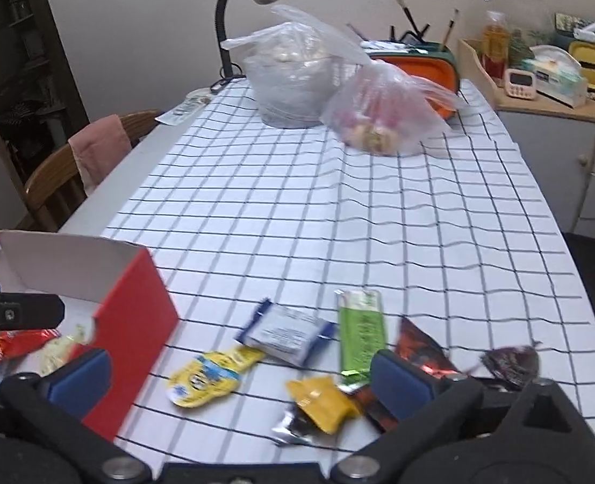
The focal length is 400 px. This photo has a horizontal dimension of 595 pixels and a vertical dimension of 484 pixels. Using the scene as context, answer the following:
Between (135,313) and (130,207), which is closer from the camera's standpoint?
(135,313)

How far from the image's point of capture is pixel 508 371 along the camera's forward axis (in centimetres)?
31.8

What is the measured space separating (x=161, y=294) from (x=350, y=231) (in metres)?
0.253

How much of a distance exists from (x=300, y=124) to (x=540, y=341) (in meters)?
0.603

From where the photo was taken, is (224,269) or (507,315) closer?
(507,315)

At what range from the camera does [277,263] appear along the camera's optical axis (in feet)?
1.602

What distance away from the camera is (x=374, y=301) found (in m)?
0.401

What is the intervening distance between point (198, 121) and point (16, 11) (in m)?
2.788

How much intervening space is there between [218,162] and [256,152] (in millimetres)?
71

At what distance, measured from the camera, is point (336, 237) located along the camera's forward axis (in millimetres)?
515

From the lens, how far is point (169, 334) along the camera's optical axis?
41.0 cm

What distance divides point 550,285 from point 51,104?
3550 millimetres

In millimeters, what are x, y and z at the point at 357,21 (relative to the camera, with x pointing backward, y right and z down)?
(-981, 183, -605)

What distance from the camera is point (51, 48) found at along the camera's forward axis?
2.213 metres

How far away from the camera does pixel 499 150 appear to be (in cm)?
64.8

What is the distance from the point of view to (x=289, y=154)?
0.705 m

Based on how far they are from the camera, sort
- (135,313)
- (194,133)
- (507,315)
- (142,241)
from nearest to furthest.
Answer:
(135,313) → (507,315) → (142,241) → (194,133)

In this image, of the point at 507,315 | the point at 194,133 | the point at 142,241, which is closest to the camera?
the point at 507,315

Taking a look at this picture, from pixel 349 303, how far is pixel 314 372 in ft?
0.262

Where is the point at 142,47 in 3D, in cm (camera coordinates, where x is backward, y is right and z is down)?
(-109.4, -47.1, -62.5)

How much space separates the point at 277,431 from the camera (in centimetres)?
31.7

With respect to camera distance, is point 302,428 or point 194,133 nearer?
point 302,428

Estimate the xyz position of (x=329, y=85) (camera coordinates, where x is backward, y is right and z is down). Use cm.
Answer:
(-74.1, 6.9, -30.5)
